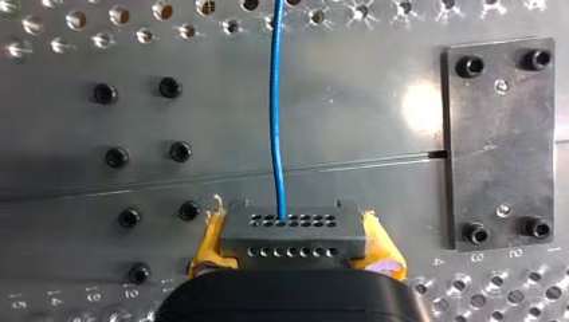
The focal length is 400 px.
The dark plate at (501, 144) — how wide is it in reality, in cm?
5.1 cm
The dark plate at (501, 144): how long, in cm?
9.9 cm
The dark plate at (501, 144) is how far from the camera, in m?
0.194 m
